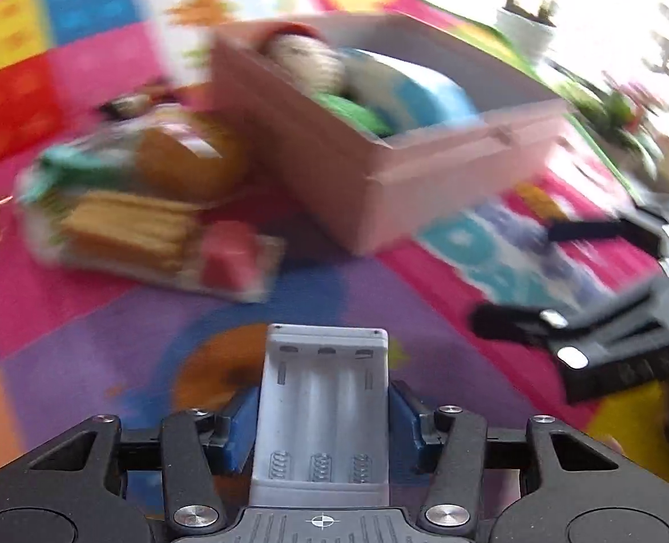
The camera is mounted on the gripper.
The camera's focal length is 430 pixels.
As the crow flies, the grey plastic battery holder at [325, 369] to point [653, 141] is 173.2 centimeters.
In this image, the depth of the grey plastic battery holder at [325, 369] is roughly 13.6 centimeters.
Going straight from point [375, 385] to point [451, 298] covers 10.9 centimeters.
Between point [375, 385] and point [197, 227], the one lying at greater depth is point [197, 227].
